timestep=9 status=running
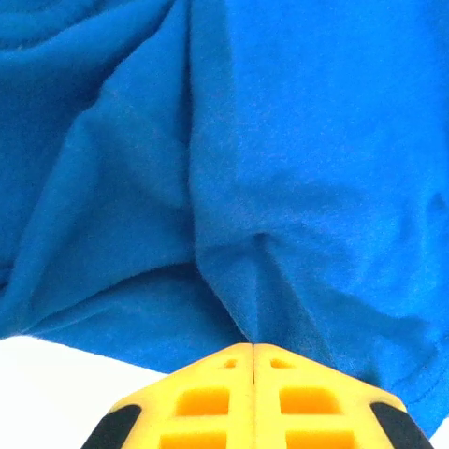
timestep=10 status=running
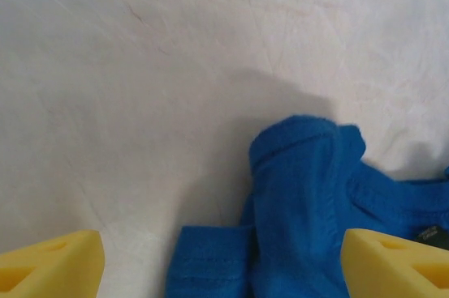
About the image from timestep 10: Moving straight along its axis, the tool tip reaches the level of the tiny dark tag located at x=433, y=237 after 2 inches.
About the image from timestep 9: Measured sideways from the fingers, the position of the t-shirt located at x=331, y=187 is 1 inch to the right.
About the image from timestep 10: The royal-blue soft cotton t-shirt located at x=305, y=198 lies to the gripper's right.
